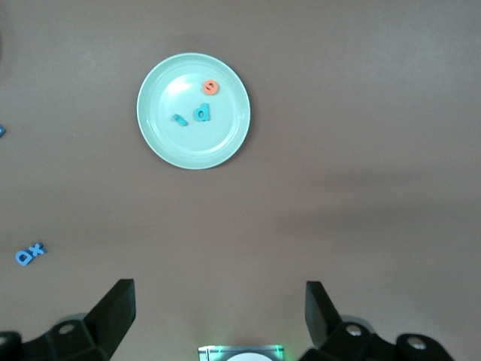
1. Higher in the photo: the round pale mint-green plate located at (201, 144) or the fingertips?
the round pale mint-green plate located at (201, 144)
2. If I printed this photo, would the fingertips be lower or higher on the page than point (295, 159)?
lower
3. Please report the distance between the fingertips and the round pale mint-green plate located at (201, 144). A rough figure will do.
40 cm
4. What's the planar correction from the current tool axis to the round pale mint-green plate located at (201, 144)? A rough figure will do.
6 cm to the left; 8 cm up
